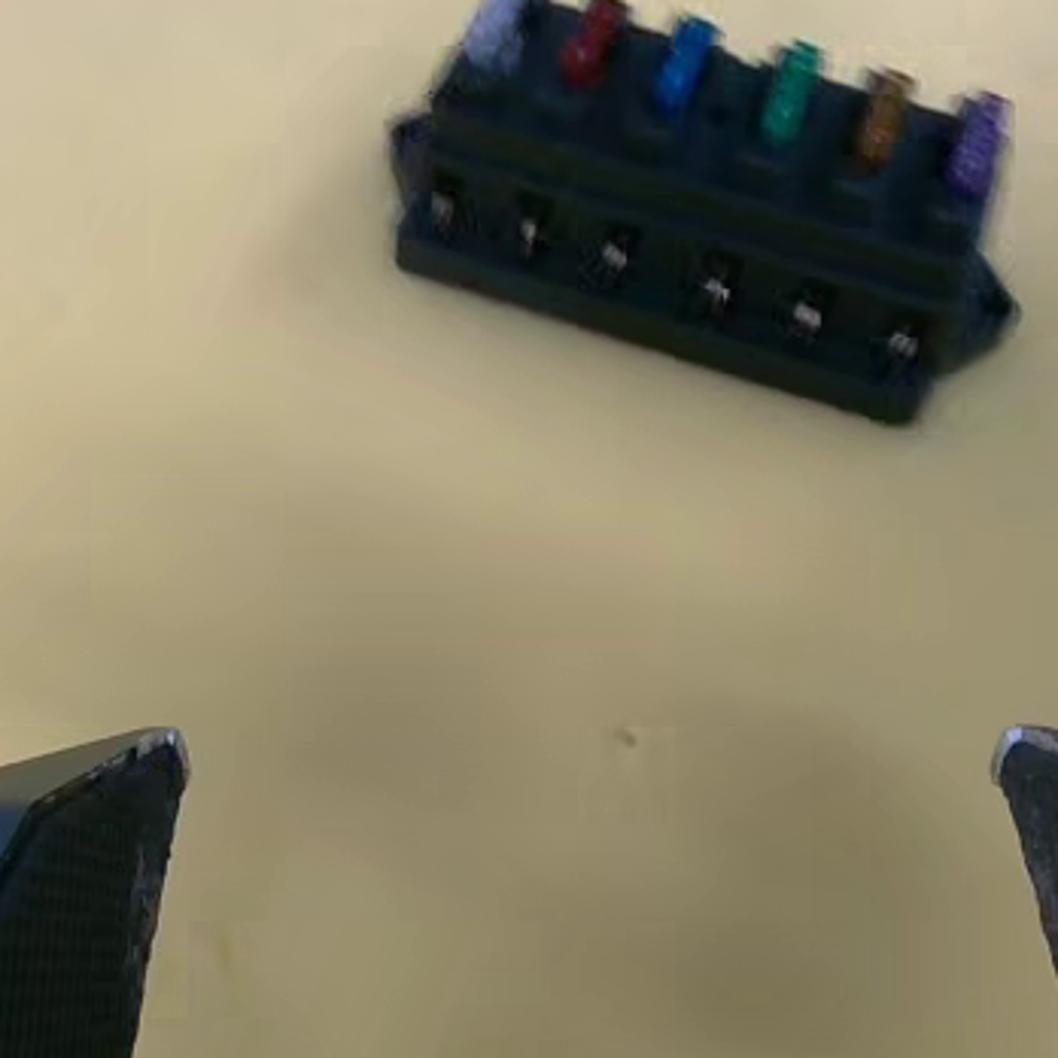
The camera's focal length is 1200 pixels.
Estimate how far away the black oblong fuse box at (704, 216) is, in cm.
19.3
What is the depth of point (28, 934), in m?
0.070
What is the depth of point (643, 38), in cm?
19.5
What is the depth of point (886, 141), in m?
0.180
